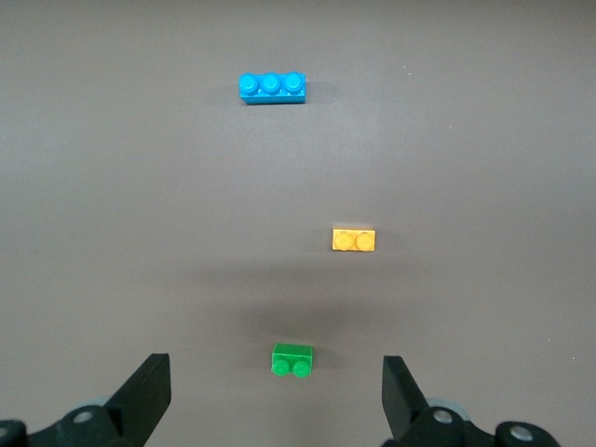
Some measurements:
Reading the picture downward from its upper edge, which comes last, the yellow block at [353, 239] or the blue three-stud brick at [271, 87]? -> The yellow block.
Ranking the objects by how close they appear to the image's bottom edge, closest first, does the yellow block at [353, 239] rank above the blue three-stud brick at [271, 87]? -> Yes.
